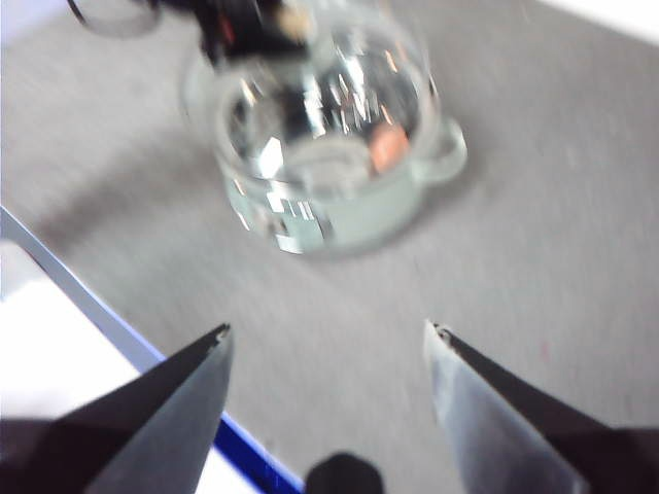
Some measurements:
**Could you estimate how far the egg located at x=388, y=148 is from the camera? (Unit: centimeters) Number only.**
52.6

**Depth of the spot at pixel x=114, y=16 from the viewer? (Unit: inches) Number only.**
30.6

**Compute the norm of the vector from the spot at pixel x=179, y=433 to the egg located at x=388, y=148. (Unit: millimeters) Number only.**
466

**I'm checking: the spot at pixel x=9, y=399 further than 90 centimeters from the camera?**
No

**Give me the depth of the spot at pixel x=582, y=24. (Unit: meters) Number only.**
0.700

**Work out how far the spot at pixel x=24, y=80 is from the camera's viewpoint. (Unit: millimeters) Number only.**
713

